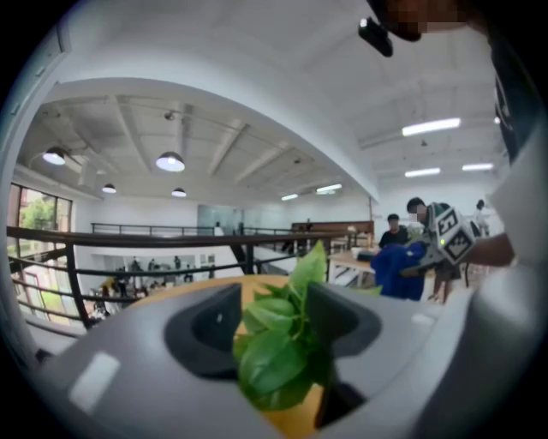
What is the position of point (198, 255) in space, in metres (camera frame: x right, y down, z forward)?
(-3.883, 1.810, 5.845)

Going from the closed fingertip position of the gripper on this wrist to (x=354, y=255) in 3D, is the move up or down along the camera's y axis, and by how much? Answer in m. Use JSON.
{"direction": "down", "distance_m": 0.320}

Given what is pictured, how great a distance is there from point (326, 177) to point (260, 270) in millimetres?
5129

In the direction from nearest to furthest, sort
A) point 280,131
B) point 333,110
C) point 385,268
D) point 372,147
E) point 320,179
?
point 385,268 → point 280,131 → point 333,110 → point 372,147 → point 320,179

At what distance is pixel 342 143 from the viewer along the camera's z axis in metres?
2.259

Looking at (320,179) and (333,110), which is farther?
(320,179)

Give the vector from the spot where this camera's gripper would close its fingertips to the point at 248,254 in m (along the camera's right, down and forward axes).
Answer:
(-0.221, 0.222, 0.900)

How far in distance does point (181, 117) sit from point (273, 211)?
6543 millimetres

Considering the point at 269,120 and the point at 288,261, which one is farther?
the point at 288,261

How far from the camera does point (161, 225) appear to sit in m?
4.498

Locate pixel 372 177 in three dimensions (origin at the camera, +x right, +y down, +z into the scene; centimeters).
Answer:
(358.6, -158.4, 395.4)

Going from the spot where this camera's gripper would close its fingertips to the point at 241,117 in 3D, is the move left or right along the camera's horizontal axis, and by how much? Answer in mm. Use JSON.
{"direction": "left", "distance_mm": 351}

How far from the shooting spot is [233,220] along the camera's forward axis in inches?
275.37

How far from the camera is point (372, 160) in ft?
12.220

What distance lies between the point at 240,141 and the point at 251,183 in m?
3.319

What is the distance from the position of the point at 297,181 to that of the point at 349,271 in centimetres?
489.4

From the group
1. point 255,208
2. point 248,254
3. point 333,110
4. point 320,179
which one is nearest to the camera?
point 248,254

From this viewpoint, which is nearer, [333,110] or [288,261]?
[333,110]

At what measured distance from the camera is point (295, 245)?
4198mm

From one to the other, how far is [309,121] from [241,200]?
596.2cm

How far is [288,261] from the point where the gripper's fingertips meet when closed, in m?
4.259

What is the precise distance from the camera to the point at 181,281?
646.0 cm

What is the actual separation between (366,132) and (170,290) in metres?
4.600

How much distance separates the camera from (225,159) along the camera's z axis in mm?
4541

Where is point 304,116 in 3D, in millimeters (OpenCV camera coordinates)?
(404, -1440, 1483)

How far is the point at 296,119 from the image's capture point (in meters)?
1.366

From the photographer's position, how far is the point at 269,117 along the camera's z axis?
1095mm
